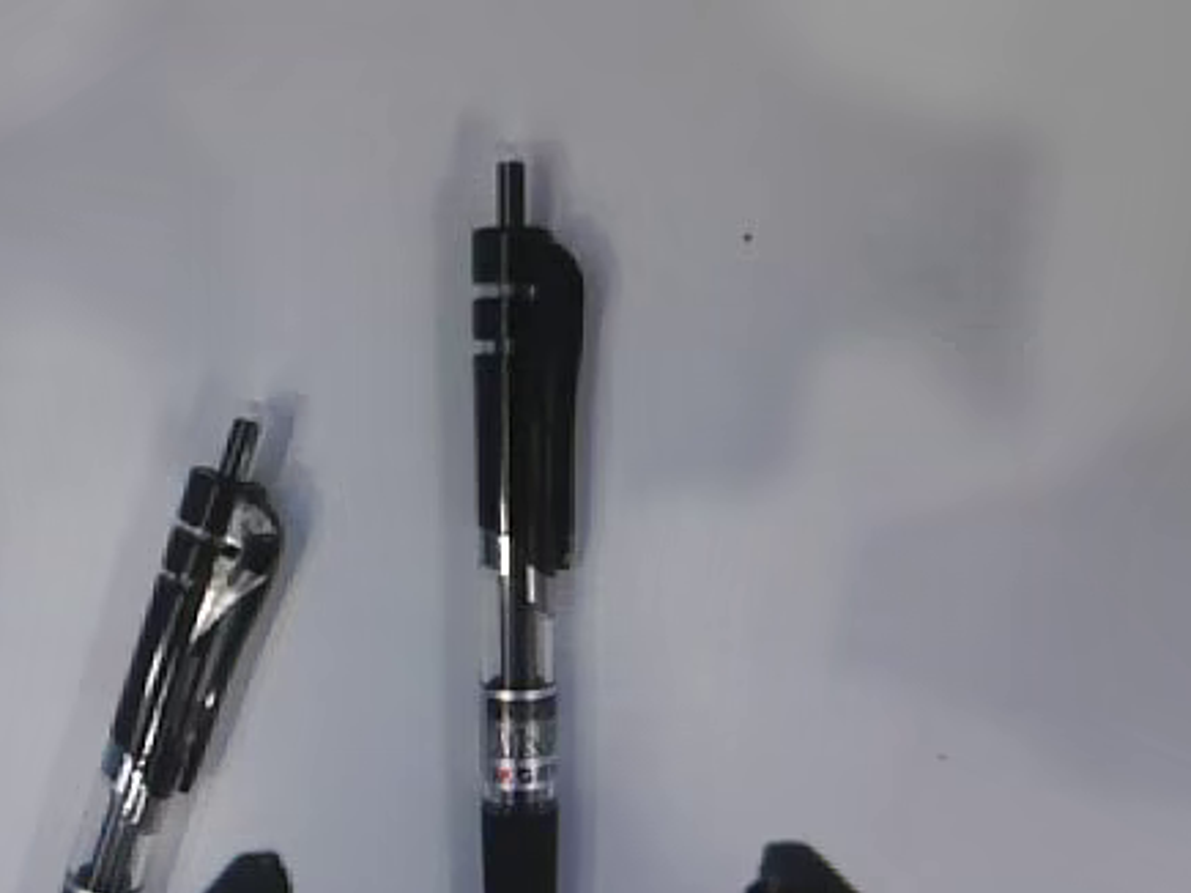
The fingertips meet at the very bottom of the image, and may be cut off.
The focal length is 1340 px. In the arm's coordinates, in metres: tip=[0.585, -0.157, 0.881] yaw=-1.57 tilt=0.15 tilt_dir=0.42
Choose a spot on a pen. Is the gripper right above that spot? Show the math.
Pen: at (527, 275)
Going straight down, the gripper lands at: (532, 624)
Offset right in the image: about -0.001 m
Offset up in the image: about 0.049 m
Image right, in the arm's axes = (cos(yaw), sin(yaw)) = (cos(-1.57), sin(-1.57)) = (0.001, -1.000)
Image up, in the arm's axes = (-sin(yaw), cos(yaw)) = (1.000, 0.001)
Move = offset right * image right + offset up * image up = -0.001 * (0.001, -1.000) + 0.049 * (1.000, 0.001) = (0.049, 0.001) m
Goal = tip + move = (0.585, -0.157) + (0.049, 0.001) = (0.634, -0.156) m
Distance to move = sqrt(0.049^2 + 0.001^2) = 0.049 m
Lined up (within 0.02 m)? 0.049 >= 0.02, so no
